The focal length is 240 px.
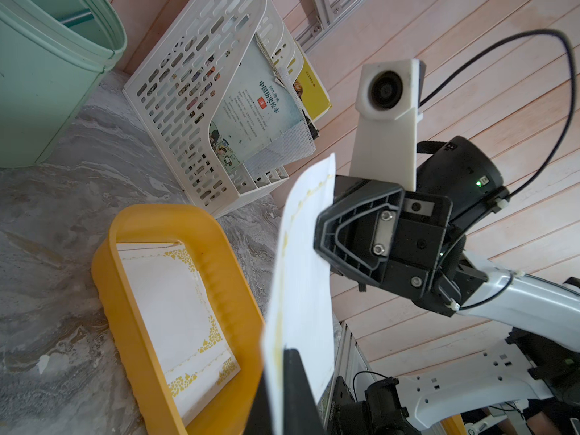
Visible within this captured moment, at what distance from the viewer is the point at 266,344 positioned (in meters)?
0.072

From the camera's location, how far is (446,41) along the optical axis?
59.9 centimetres

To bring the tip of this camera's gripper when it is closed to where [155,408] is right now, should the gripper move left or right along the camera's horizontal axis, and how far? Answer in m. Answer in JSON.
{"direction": "left", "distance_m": 0.111}

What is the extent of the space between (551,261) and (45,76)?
93.6 cm

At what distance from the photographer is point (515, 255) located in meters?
0.622

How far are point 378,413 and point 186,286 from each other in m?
0.394

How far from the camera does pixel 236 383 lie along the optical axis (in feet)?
0.995

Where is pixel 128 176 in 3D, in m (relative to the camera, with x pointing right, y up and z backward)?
(-0.226, 0.053, -0.335)

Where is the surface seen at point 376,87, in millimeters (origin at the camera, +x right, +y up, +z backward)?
(56, 78, -160)

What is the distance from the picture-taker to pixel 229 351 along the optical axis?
1.070ft

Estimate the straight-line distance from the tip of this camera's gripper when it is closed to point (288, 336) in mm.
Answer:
15

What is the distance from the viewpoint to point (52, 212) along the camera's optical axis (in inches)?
9.38

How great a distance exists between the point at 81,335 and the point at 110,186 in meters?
0.171

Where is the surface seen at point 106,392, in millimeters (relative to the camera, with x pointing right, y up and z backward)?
(-163, -146, -208)

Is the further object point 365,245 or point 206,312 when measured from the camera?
point 206,312

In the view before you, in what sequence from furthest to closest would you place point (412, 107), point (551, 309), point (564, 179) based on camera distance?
1. point (564, 179)
2. point (551, 309)
3. point (412, 107)

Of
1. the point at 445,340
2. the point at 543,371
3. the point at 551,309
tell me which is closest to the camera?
the point at 551,309

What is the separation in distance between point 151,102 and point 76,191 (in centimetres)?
19.9

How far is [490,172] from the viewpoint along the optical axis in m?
0.201

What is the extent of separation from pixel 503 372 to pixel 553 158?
0.493 meters

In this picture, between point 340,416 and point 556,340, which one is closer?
point 556,340

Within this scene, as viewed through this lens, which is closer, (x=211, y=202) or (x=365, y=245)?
(x=365, y=245)

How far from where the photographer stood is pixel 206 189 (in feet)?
1.317

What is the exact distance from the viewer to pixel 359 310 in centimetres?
75.1

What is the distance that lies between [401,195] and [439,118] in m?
0.599

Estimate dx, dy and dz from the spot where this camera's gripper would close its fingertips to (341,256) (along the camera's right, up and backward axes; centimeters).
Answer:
(3.4, 3.0, -5.6)

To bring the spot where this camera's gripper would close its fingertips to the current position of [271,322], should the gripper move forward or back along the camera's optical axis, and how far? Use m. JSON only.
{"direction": "back", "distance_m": 0.019}
